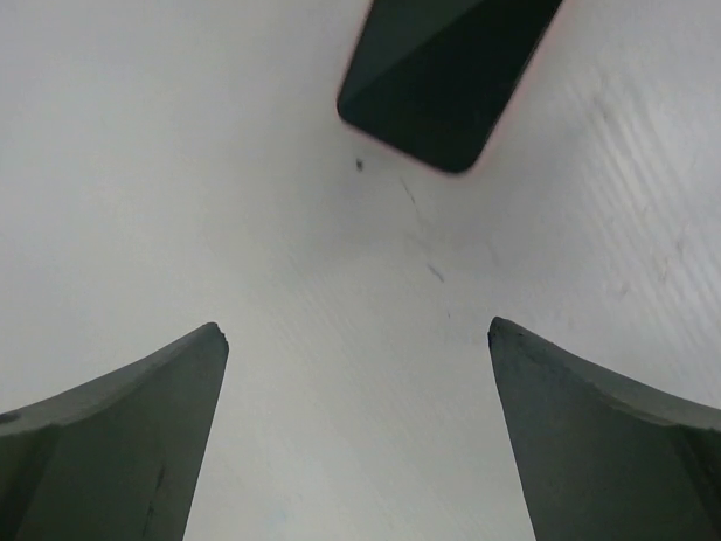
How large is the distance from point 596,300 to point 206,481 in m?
0.304

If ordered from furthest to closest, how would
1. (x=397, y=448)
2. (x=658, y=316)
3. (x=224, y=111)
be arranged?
(x=397, y=448), (x=224, y=111), (x=658, y=316)

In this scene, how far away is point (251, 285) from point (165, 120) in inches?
4.06

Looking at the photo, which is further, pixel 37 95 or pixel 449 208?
pixel 37 95

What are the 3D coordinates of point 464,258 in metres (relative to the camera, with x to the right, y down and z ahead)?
(0.051, -0.006, 0.223)

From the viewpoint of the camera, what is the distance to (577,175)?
0.639ft

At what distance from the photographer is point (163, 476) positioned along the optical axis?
4.01 inches

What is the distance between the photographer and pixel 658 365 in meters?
0.209

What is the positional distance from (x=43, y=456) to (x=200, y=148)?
0.698ft

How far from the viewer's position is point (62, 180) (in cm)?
29.2

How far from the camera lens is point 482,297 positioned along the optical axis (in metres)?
0.226

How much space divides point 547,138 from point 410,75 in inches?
2.55

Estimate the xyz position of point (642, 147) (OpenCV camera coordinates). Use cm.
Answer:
(11.4, -5.0, 18.4)

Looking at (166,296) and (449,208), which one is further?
(166,296)

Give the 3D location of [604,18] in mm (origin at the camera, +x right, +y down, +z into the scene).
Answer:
(94, -97, 174)

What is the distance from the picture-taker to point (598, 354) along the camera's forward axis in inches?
8.52

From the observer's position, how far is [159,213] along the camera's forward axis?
0.274 meters

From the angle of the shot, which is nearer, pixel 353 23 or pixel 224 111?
pixel 353 23

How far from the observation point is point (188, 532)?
1.232 ft

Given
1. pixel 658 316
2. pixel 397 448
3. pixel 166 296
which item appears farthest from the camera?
pixel 166 296

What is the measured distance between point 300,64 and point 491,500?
0.261 m

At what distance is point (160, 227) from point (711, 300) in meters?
0.288

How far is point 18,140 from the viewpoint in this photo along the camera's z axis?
29.3 centimetres
